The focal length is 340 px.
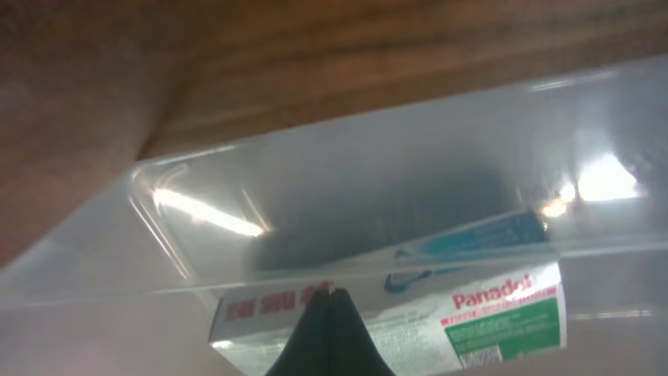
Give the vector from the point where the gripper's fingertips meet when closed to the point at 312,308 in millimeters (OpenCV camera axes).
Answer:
(-4, -5, -14)

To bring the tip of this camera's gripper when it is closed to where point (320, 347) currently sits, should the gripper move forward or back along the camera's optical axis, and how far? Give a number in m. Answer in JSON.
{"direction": "back", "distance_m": 0.031}

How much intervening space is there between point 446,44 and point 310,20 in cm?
3.7

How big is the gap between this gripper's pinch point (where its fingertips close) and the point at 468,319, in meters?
0.041

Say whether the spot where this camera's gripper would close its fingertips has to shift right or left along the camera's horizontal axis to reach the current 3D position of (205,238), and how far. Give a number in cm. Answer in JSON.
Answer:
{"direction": "left", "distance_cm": 5.5}

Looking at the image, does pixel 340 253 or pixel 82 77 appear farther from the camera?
pixel 340 253

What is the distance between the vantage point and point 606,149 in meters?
0.103

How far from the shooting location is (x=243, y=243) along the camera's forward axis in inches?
5.73

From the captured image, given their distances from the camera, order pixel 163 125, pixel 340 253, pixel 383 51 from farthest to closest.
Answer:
pixel 340 253, pixel 163 125, pixel 383 51

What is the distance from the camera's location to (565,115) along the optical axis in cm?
9.8

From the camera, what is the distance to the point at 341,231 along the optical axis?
13.7cm

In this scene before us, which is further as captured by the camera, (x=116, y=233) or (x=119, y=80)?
(x=116, y=233)

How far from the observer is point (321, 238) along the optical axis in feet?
0.459

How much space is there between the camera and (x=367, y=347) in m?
0.064

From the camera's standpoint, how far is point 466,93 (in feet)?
0.322

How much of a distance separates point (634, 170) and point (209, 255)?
0.533 feet

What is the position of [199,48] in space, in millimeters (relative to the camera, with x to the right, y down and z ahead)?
(-39, -41, 98)

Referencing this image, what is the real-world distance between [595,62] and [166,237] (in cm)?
16.5

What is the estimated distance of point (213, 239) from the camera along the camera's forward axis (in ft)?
0.479

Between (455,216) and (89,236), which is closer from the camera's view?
(455,216)

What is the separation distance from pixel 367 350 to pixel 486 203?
0.262 ft

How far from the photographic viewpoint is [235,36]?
0.095 meters

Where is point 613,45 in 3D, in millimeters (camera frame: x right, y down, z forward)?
(73, -37, 87)

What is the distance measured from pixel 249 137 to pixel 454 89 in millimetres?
66

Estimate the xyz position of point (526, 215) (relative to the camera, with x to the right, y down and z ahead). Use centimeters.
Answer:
(6.2, 0.9, 10.9)

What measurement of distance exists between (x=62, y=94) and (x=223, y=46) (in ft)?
0.198

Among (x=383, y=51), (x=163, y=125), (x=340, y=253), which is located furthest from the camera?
(x=340, y=253)
